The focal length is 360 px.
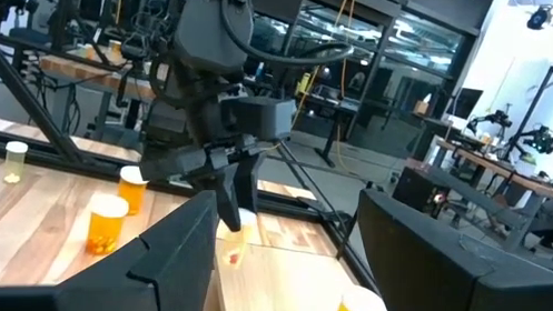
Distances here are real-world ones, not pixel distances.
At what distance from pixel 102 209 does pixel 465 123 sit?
150.20 inches

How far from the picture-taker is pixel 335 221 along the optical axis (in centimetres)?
76.8

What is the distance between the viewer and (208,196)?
10.0 centimetres

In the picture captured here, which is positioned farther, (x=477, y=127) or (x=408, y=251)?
(x=477, y=127)

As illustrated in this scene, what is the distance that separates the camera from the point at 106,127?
2231 mm

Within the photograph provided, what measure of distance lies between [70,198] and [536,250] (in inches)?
156.84

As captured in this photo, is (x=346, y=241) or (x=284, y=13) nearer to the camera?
(x=346, y=241)

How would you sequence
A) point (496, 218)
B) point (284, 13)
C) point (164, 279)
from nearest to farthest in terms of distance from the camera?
1. point (164, 279)
2. point (496, 218)
3. point (284, 13)

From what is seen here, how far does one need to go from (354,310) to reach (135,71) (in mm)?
1600

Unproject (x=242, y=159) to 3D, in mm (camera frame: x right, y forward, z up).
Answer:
(-38, 392, -4)

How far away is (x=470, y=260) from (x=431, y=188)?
3.760 metres

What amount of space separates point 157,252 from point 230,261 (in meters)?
0.401

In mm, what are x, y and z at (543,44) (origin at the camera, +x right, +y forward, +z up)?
(3258, 4468, 1352)

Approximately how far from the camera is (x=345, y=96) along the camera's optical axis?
16.376ft

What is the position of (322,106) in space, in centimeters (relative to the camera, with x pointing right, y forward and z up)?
(61.9, 498.0, 68.0)

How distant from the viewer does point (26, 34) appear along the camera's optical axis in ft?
6.525

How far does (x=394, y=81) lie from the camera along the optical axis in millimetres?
4993

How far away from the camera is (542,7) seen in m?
4.494

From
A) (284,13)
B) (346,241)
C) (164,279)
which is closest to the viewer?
(164,279)

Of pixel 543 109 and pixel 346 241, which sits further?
pixel 543 109

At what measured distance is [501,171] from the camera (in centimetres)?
310.1

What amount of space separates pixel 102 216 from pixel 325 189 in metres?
3.588

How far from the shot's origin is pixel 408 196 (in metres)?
3.722
